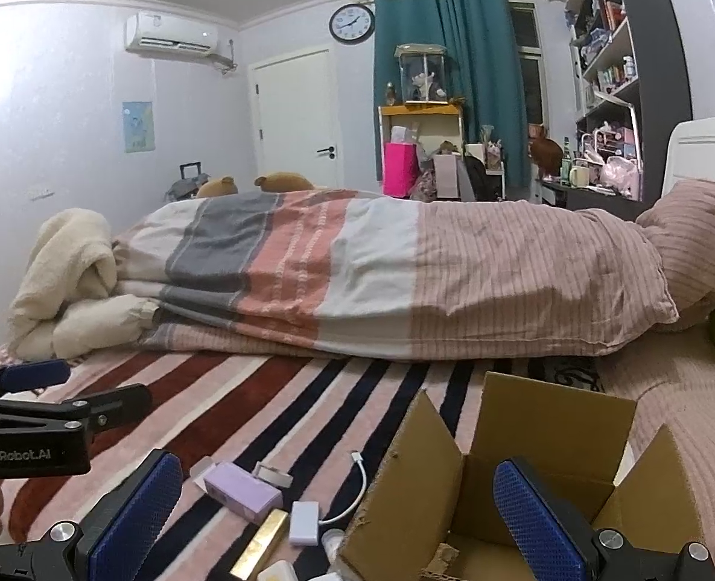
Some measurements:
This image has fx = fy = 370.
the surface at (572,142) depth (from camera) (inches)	93.7
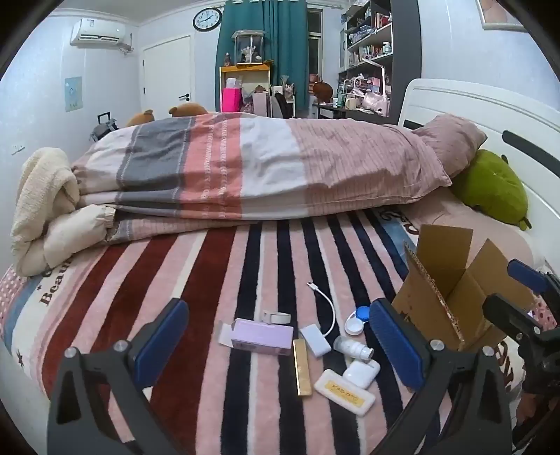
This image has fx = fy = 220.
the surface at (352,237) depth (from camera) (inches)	20.5
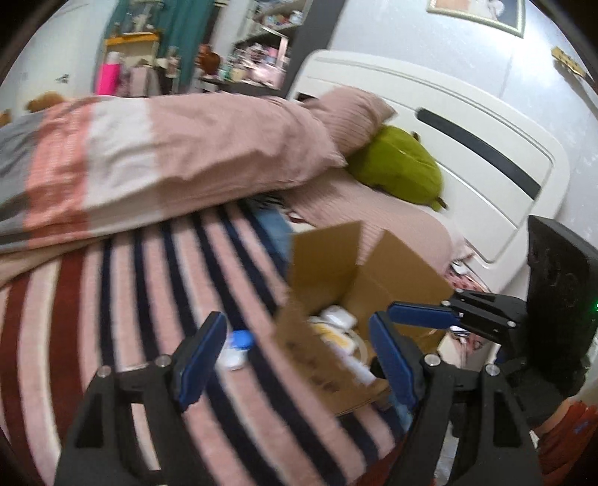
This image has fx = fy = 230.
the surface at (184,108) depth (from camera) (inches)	16.6
